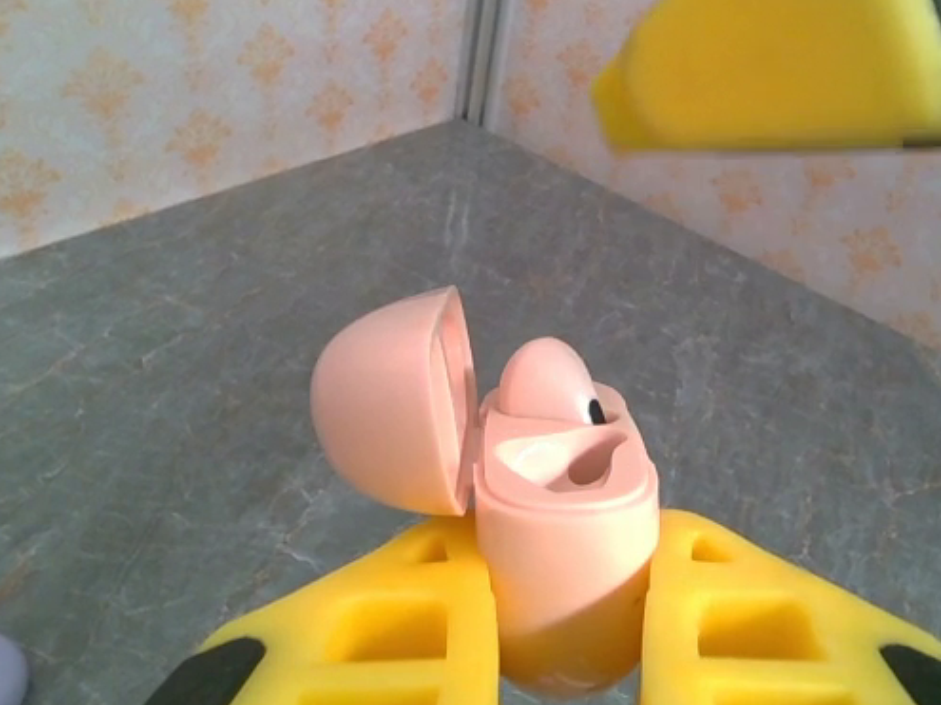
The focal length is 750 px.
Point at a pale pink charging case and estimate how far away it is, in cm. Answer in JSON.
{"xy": [578, 576], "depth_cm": 7.3}
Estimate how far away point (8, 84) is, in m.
0.496
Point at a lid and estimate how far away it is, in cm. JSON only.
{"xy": [392, 381], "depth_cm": 7.4}
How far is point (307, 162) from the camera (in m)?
0.742
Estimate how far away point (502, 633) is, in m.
0.076
